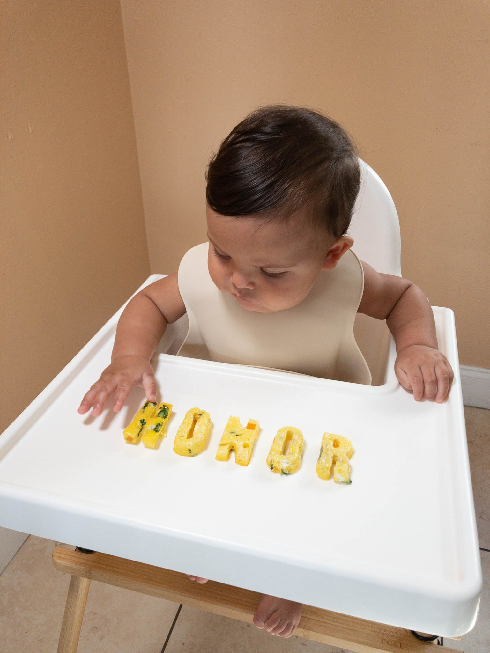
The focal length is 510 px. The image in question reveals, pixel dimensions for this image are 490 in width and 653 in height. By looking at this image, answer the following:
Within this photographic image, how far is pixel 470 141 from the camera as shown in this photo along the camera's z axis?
110 cm

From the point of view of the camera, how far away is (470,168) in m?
1.13

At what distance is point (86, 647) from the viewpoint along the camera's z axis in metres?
0.90

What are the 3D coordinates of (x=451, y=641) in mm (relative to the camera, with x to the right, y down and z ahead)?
(371, 564, 912)

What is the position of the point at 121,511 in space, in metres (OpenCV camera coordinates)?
(-0.10, 0.15, 0.41)

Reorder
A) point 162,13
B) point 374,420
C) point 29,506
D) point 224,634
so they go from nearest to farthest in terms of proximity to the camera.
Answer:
1. point 29,506
2. point 374,420
3. point 224,634
4. point 162,13

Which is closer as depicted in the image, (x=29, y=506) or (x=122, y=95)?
(x=29, y=506)

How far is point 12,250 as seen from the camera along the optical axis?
0.90m

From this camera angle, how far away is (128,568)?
64cm

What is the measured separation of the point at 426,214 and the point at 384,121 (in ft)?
0.78

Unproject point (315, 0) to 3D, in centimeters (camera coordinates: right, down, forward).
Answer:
(14, -67, 104)

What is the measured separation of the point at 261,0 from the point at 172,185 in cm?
47

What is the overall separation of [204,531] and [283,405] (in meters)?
0.18

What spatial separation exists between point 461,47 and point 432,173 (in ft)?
0.83

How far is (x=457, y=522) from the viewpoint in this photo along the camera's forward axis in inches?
16.1

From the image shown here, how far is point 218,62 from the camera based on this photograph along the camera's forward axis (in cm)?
115

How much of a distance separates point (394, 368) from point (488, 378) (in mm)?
929

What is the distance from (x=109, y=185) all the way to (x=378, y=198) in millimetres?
674

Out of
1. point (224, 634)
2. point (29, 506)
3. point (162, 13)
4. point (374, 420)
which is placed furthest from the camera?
point (162, 13)

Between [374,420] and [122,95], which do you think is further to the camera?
[122,95]

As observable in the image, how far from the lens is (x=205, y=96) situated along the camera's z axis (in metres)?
1.20

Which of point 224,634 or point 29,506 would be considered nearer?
point 29,506

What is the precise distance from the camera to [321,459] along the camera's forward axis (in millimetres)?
456
